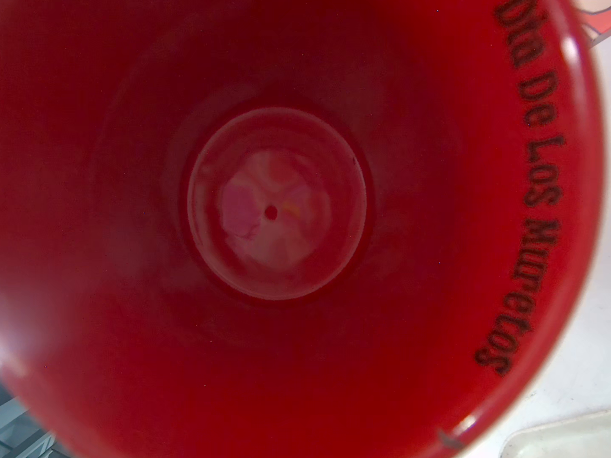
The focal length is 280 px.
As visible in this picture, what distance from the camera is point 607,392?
0.799 ft

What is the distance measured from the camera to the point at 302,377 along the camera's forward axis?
0.09 m

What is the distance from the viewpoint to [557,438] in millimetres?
260

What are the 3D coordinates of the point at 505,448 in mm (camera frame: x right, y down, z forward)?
(199, 206, 293)

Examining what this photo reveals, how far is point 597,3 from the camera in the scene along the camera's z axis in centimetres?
42.9

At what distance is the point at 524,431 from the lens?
0.29m

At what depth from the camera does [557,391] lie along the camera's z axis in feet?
0.91

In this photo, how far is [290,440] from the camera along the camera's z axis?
67 millimetres

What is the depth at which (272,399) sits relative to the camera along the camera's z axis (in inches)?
3.06

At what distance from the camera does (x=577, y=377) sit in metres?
0.27
